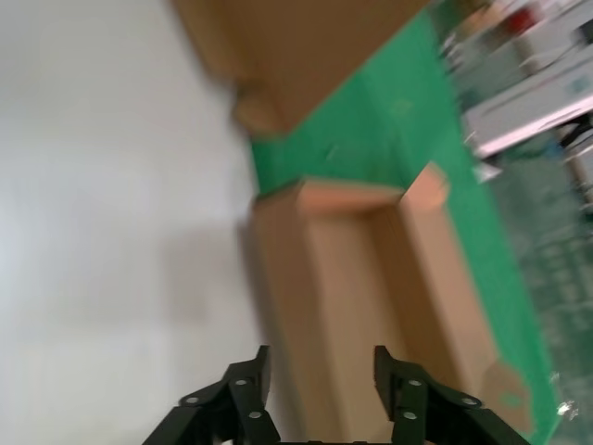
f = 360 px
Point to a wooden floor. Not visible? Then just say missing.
missing
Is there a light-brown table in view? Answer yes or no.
No
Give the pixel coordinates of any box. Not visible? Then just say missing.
371,287
